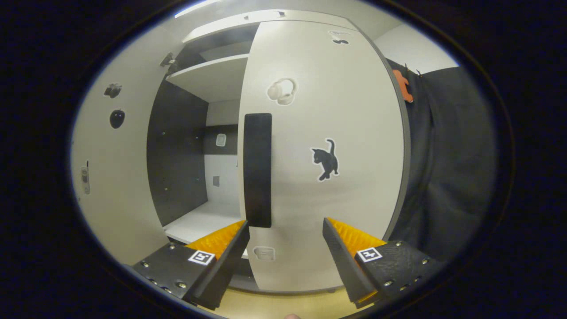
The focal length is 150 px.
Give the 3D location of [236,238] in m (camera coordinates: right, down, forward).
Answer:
(-0.042, 0.075, 0.103)

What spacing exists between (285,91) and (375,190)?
0.659 ft

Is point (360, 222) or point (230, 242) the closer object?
point (230, 242)

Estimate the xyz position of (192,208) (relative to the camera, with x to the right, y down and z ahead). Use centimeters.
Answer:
(-32.2, 17.8, 39.4)

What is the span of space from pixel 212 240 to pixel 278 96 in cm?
19.7

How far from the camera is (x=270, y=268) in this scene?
7.69 inches

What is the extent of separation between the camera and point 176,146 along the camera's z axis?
0.32 meters

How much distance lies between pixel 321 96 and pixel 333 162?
0.326ft

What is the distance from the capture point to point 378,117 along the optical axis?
160 millimetres

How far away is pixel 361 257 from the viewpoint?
0.06 m

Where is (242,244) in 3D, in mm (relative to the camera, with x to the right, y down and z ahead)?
(-40, 90, 112)

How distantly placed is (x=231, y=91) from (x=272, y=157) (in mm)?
386

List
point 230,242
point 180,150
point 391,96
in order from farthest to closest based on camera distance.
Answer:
point 180,150 → point 391,96 → point 230,242

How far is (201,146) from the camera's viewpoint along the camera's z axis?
467 mm

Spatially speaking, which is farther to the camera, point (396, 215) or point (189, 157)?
point (189, 157)

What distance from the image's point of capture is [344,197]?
174mm

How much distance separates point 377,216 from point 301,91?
23.6 cm

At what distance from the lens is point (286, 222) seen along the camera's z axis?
0.598 feet

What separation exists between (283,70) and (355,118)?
0.418 ft

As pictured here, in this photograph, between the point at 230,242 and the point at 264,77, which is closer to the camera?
the point at 230,242

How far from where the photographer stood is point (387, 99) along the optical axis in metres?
0.15

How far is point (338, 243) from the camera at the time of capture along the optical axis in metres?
0.09

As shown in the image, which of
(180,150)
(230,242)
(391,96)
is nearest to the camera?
(230,242)
